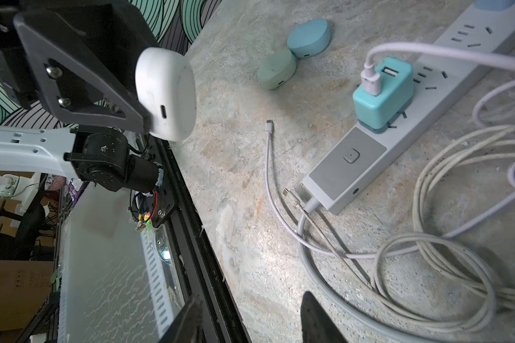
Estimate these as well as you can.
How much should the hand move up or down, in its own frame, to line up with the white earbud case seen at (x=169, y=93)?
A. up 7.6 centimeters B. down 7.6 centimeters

A

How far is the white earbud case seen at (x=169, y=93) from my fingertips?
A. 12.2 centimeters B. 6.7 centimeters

A

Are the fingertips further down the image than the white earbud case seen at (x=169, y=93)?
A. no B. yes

B

